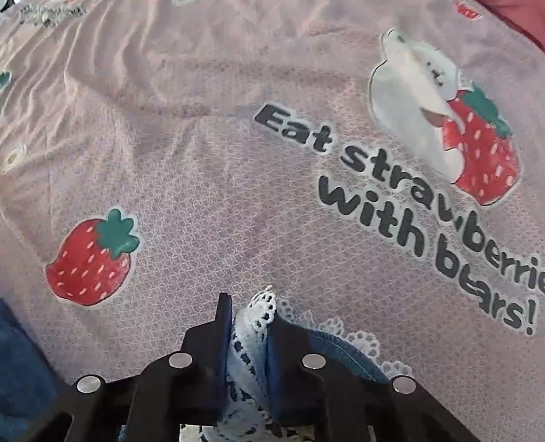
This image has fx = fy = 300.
(1) Let me check the distance from point x=299, y=74 to point x=431, y=159. Answer in centimetres. Digits only.
Solution: 11.1
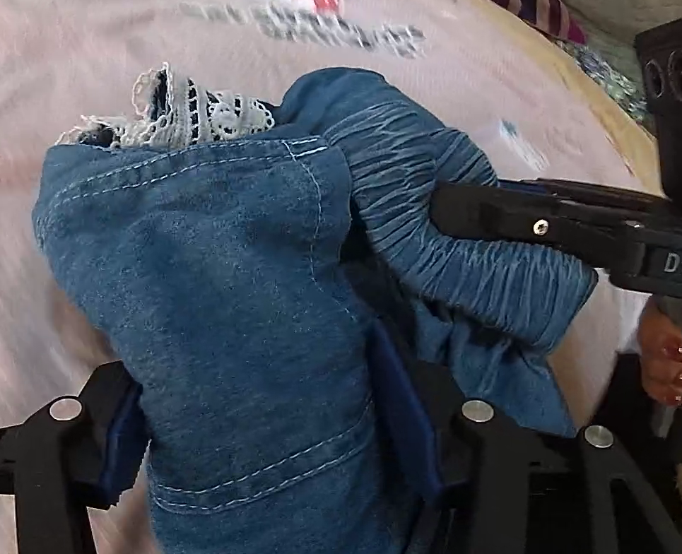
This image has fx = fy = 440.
(2) Let me check the distance from point x=131, y=401 to point x=506, y=448. Answer in centimetres. Digits only.
Solution: 7.4
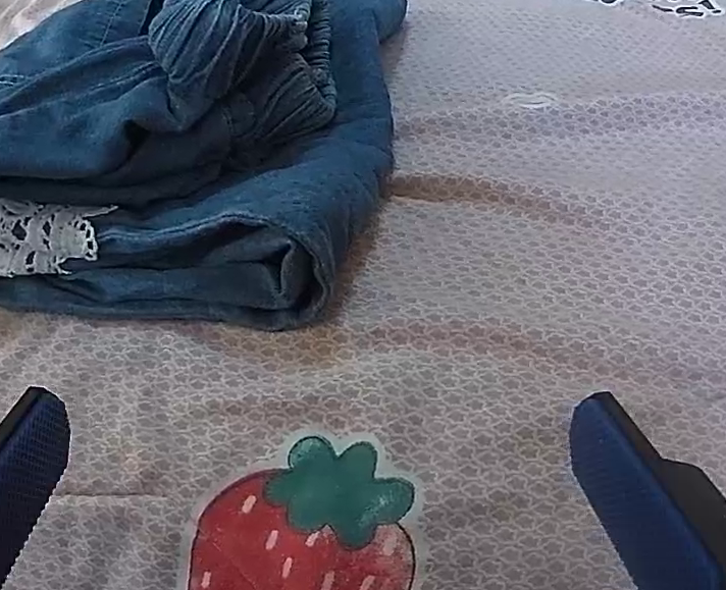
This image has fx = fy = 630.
(3) Let me check the distance from point x=615, y=422 to point x=599, y=334. Answer in centimetres. Digits only.
Solution: 7.5
